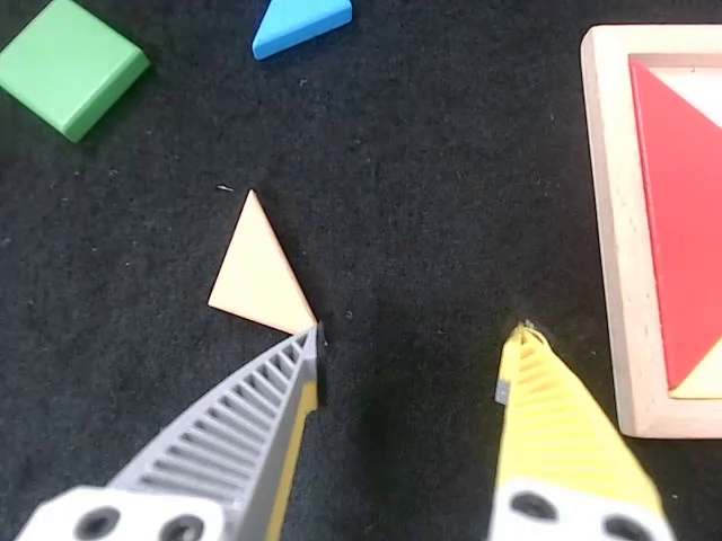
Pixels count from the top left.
the surface at [196, 121] to the pale triangle at [261, 283] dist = 5.8 cm
the pale triangle at [261, 283] distance from lens = 14.1 cm
the surface at [262, 420] → the surface at [300, 370] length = 1.7 cm
the surface at [176, 415] vs the surface at [262, 420] nearer camera = The surface at [262, 420]
the surface at [434, 249] depth from viewpoint = 15.0 cm
the surface at [176, 415]–the surface at [434, 249] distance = 8.6 cm
the surface at [352, 213] compared to the surface at [300, 370], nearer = The surface at [300, 370]
depth to the surface at [196, 121] = 16.0 cm
